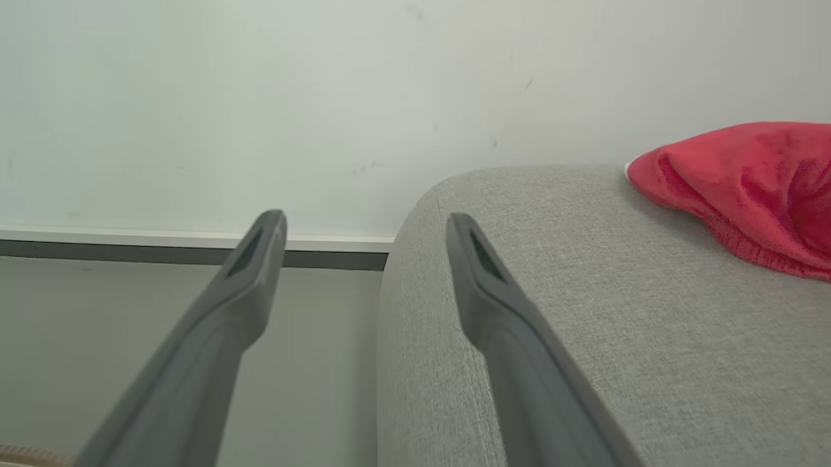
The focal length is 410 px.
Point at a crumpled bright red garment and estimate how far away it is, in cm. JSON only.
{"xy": [783, 199], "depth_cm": 21.0}
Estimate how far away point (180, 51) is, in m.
0.543
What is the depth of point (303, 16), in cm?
51.9
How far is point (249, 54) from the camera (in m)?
0.545
